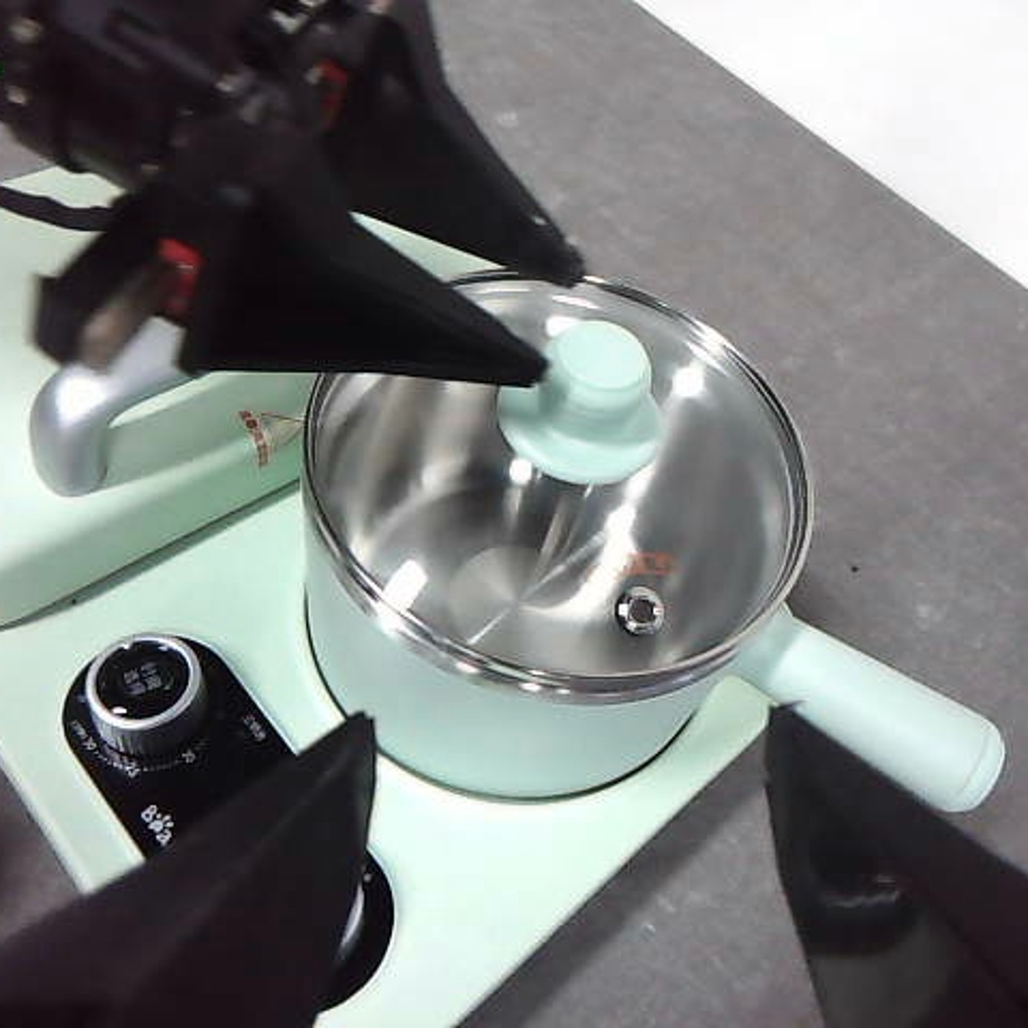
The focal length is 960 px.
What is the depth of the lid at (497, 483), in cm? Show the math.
True span: about 15.3 cm
Edge pixels: (307, 467), (808, 509)
Apparent span = sqrt((808 - 307)^2 + (509 - 467)^2) = 503 px
Distance = focal length * true span / apparent span = 960 * 15.3 / 503 = 29.2 cm
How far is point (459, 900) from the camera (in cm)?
29.9
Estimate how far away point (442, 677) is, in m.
0.264
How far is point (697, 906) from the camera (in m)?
0.369
